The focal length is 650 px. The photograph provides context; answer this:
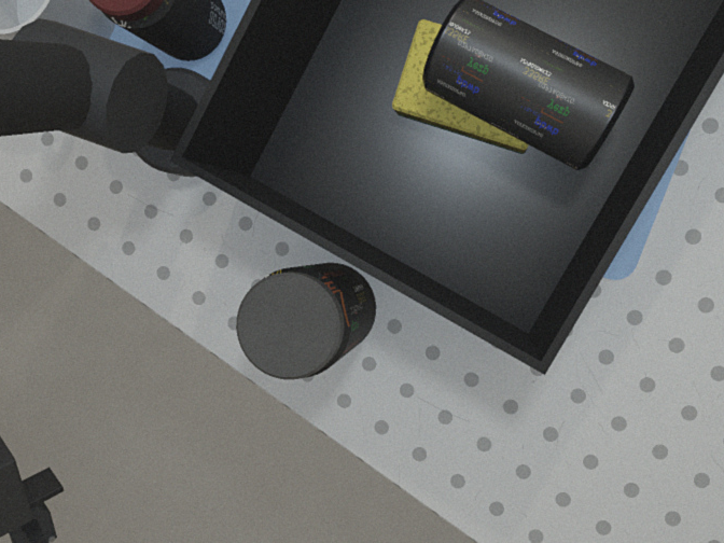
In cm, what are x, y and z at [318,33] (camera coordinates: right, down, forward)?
(-3.3, -17.9, 49.5)

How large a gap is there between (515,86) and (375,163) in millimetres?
141

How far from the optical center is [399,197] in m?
0.499

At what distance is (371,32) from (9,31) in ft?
0.841

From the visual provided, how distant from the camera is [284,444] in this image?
149.2 cm

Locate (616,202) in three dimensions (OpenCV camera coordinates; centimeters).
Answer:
(16.8, -4.6, 42.0)

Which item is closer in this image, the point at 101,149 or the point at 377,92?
the point at 377,92

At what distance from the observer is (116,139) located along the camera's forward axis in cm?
38.3

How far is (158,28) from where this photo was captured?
45.2 centimetres

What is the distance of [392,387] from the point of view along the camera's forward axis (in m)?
0.512

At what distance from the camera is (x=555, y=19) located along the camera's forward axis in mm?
472

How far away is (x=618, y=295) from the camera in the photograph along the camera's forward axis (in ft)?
1.563

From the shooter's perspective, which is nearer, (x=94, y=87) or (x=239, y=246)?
(x=94, y=87)

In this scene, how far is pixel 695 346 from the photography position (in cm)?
46.8

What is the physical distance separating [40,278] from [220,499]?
26.42 inches

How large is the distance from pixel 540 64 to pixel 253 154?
0.226 m

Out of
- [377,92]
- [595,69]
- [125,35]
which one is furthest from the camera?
[125,35]

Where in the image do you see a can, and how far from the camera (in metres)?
[526,82], 0.389 metres

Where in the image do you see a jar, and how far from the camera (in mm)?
[305, 319], 397 mm
